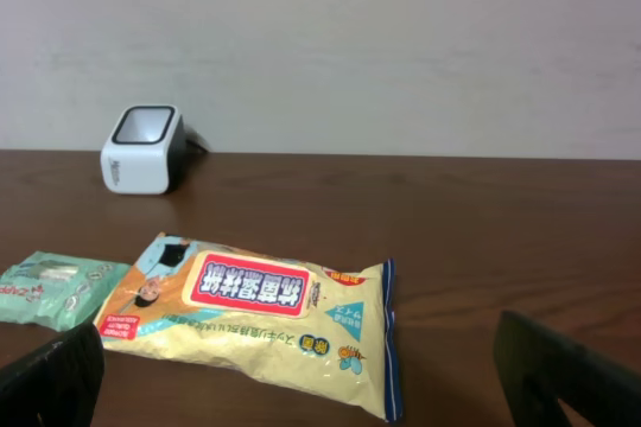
(1) If the wrist camera were aimed at the mint-green packet seen at (50, 291), which way should it pan to aim at the yellow pack seen at (214, 304), right or left? Answer in JSON.
Solution: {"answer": "right"}
(2) As the wrist camera sees it, which direction, left or right, takes the gripper away from contact with the mint-green packet seen at (50, 291)? Answer in JSON.
Solution: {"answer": "right"}
(3) Seen from the camera, to align the gripper with the yellow pack seen at (214, 304), should I move the gripper left or right? Answer in JSON.
Solution: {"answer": "left"}
